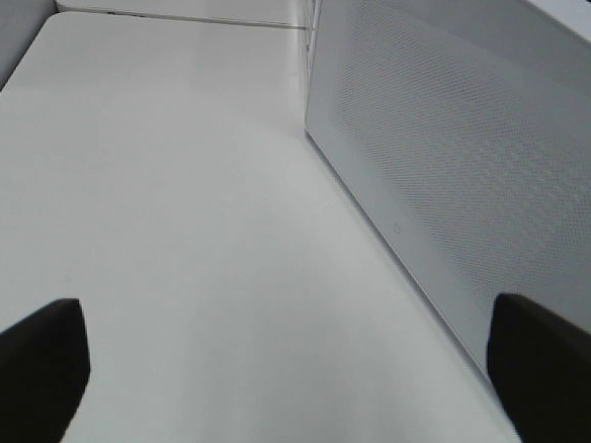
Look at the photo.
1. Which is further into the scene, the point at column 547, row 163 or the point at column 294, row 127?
The point at column 294, row 127.
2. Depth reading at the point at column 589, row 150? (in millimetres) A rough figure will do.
Approx. 241 millimetres.
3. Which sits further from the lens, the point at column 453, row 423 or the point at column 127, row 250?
The point at column 127, row 250.
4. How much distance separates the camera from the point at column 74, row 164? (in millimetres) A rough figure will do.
Approx. 480 millimetres.
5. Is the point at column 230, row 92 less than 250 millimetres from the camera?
Nope.
